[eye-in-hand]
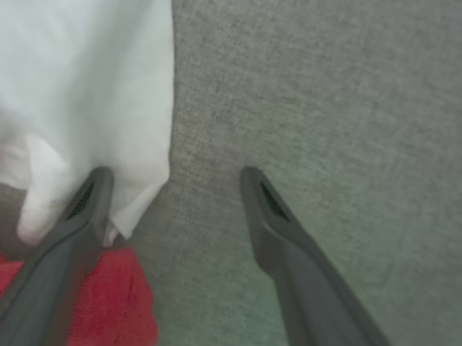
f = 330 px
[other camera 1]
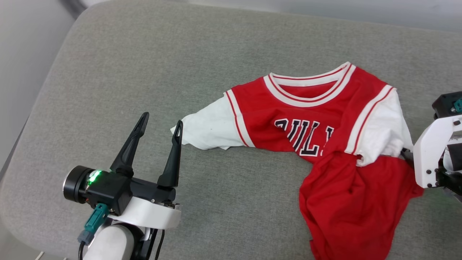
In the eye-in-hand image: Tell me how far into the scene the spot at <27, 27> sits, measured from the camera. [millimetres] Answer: 72 mm.
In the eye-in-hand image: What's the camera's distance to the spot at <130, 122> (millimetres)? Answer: 97 mm.
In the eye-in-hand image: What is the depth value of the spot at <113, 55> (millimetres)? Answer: 86 mm.
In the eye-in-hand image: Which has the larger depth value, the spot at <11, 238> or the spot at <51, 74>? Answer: The spot at <11, 238>.
